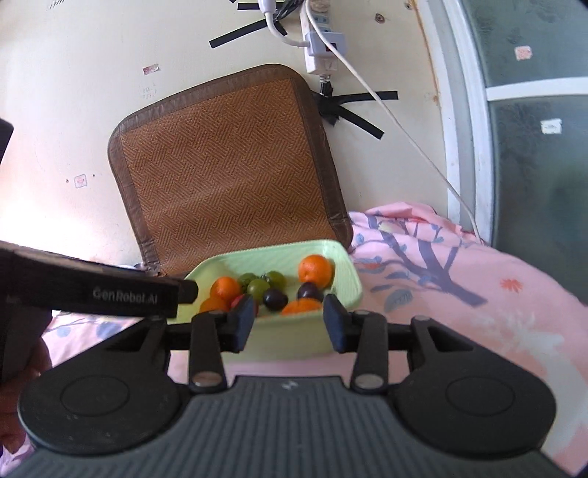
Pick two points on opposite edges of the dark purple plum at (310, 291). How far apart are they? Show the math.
Physical size ≈ 2.5 cm
Edges: (298, 289), (322, 293)
Apparent size = √((322 - 298)² + (293 - 289)²) = 24 px
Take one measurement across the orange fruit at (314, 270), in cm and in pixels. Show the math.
Physical size ≈ 4.0 cm
Edges: (298, 265), (332, 276)
Apparent size = √((332 - 298)² + (276 - 265)²) = 36 px
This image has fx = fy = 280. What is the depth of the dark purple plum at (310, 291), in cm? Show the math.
Depth = focal length · physical size / apparent size = 280 · 2.5 / 24 = 29.2 cm
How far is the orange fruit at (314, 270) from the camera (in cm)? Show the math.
Depth = focal length · physical size / apparent size = 280 · 4.0 / 36 = 31.1 cm
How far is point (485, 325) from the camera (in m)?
0.19
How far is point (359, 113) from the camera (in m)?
0.45
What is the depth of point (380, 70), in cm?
43.0
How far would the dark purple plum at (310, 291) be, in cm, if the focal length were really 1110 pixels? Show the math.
Depth = focal length · physical size / apparent size = 1110 · 2.5 / 24 = 115.6 cm
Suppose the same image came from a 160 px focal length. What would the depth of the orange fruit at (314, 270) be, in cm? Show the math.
Depth = focal length · physical size / apparent size = 160 · 4.0 / 36 = 17.8 cm
